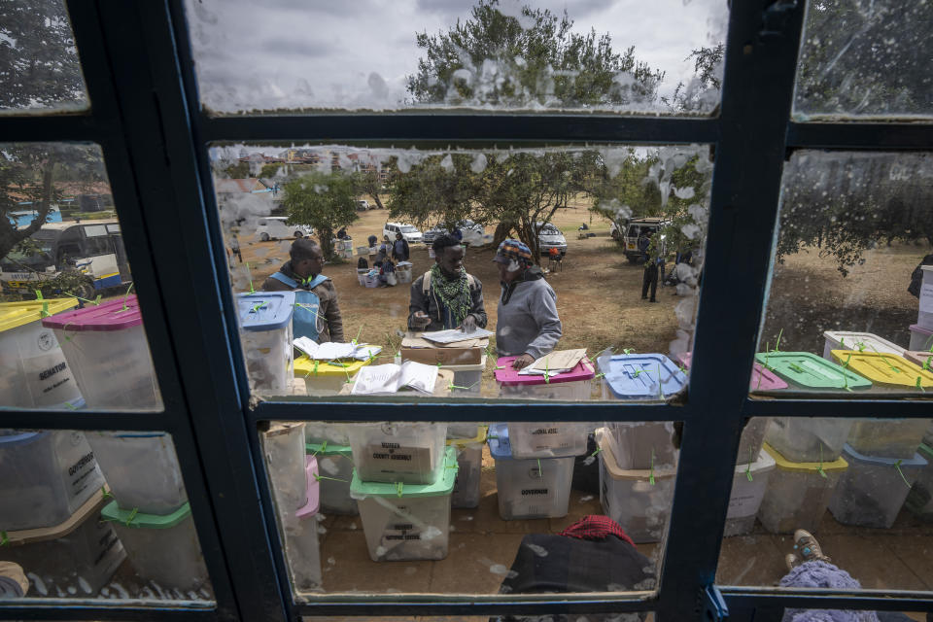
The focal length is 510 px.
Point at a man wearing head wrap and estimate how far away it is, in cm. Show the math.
Position in the image: (524, 307)
Edges: (515, 240), (532, 362)
Apparent size = √((532 − 515)² + (362 − 240)²) = 123 px
True size ≈ 74.7 cm
Distance from the camera = focal length × true size ÷ apparent size = 510 × 74.7 ÷ 123 = 309.7 cm
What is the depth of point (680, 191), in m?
2.228
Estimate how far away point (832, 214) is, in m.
2.249
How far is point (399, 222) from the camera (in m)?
2.368
